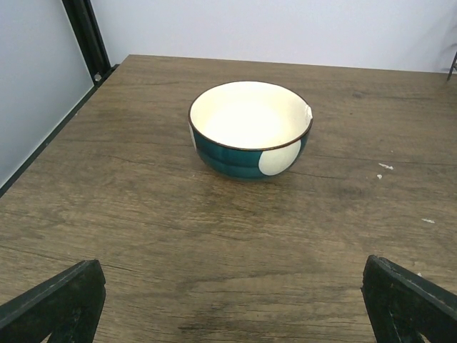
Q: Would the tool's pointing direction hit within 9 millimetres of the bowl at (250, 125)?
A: no
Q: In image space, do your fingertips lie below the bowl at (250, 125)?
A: yes
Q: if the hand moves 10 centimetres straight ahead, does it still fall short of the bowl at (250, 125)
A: yes
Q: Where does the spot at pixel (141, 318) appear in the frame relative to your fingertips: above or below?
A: below
